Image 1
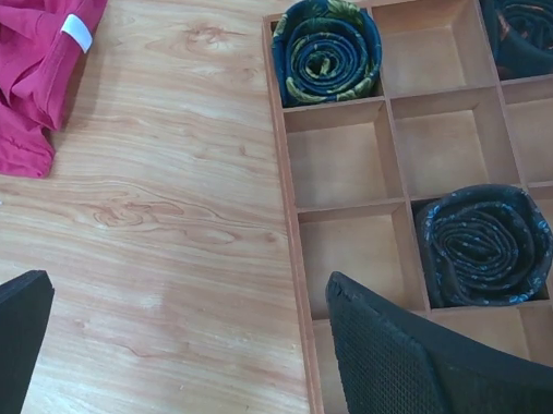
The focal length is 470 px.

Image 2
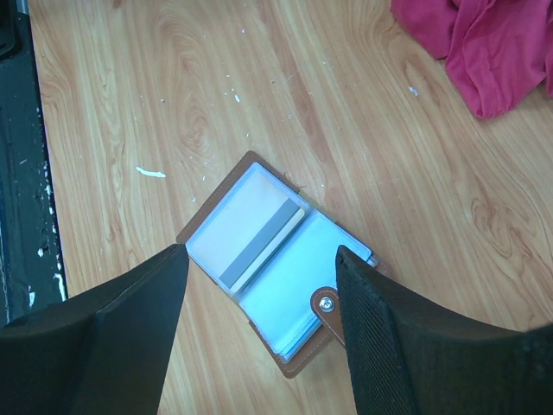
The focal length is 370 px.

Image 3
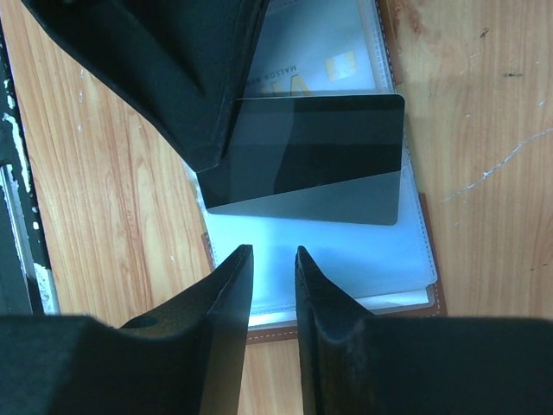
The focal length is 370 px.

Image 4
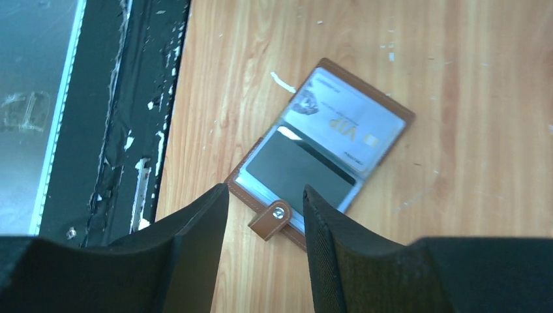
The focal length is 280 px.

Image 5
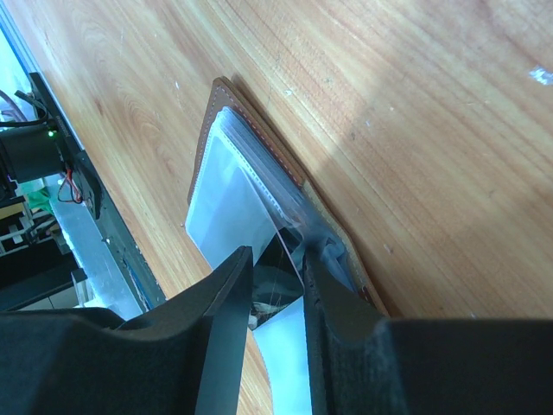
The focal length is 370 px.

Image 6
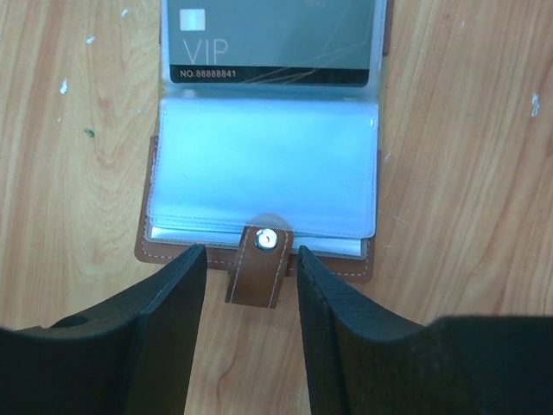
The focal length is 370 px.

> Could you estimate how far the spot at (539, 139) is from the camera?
16.8cm
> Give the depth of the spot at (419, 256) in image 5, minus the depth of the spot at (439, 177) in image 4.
-13.8cm
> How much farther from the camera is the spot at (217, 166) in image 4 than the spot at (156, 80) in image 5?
5.9cm
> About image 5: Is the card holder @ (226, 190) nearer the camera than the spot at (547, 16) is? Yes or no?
No
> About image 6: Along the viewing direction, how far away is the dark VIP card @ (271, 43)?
15.4cm
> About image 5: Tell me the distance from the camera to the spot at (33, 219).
434.4cm
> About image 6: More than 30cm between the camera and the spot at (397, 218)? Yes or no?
No
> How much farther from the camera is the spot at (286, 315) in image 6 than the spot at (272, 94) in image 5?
4.6cm
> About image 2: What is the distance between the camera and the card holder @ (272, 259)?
29.1cm
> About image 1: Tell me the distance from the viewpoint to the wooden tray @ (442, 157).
42.1cm
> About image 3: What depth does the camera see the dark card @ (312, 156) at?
14.8cm
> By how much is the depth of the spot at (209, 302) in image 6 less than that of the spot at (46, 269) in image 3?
4.0cm
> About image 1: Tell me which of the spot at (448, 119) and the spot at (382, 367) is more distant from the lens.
The spot at (448, 119)
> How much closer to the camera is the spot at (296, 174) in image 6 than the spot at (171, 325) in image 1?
23.5cm
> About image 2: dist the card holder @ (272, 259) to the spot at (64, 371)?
22.9cm
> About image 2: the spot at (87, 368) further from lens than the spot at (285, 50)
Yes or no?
No
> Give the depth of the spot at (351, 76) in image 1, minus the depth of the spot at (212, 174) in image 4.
12.0cm
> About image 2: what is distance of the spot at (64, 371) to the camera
6.4cm
